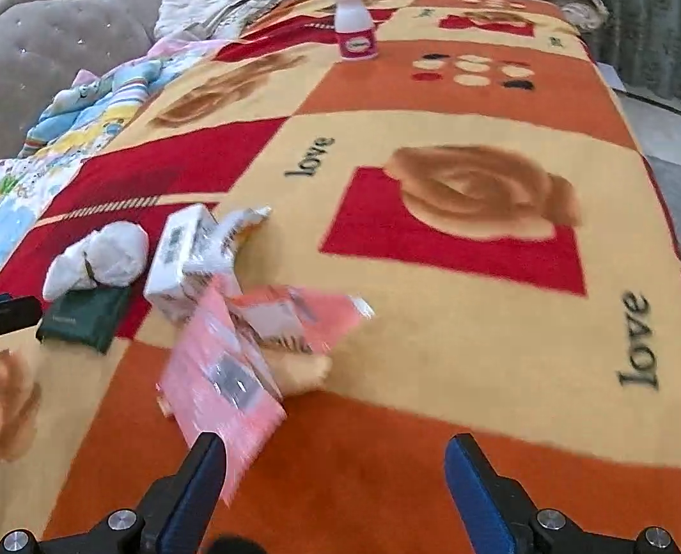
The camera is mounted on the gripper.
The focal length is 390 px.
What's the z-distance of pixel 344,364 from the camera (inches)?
7.2 inches

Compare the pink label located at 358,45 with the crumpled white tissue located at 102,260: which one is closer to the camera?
the crumpled white tissue

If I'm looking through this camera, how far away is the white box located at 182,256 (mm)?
215 millimetres

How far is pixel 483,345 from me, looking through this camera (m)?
0.177 metres

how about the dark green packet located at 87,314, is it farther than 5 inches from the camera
yes

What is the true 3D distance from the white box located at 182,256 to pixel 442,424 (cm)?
16.5 centimetres

